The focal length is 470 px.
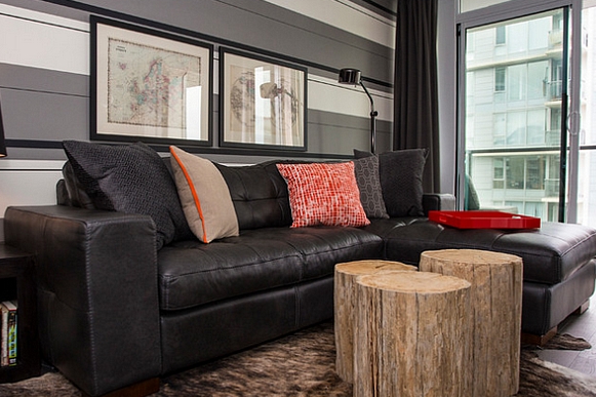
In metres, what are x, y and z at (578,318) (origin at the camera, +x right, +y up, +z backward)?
(1.56, -0.68, -2.79)

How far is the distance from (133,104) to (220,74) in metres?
0.73

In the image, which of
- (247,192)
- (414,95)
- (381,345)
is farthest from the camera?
(414,95)

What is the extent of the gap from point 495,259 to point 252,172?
1563 mm

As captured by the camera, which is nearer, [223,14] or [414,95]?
[223,14]

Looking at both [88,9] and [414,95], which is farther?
[414,95]

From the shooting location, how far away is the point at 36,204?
2313 mm

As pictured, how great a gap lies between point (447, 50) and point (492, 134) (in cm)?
94

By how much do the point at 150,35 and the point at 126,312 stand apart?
1.83m

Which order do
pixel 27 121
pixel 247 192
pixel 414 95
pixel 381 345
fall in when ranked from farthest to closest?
pixel 414 95 → pixel 247 192 → pixel 27 121 → pixel 381 345

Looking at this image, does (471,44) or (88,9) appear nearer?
(88,9)

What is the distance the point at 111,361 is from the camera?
1.53 metres

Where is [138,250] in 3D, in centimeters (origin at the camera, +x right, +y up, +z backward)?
(-55, -18, -160)

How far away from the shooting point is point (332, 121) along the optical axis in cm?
422

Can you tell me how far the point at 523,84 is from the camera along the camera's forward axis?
4.49m

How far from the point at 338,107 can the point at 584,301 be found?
2.38 m

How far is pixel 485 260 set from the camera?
1844mm

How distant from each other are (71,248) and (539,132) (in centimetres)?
414

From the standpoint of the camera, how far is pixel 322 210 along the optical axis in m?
2.91

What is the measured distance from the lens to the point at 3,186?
7.13ft

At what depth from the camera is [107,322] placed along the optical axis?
1512 millimetres

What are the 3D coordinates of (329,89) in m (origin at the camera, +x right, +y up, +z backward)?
(0.26, 0.94, -4.17)

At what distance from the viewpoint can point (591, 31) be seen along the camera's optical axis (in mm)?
5139
